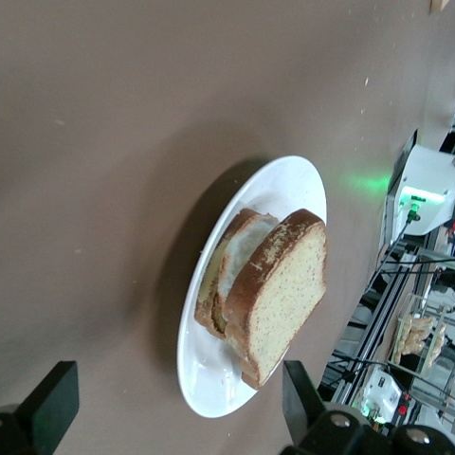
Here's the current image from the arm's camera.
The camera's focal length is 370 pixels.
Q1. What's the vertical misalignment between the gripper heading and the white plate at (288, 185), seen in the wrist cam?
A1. The white plate at (288, 185) is 8.8 cm up.

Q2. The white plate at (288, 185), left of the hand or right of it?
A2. Right, as far as I can tell.

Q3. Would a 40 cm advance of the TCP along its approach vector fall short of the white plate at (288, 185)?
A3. Nope.

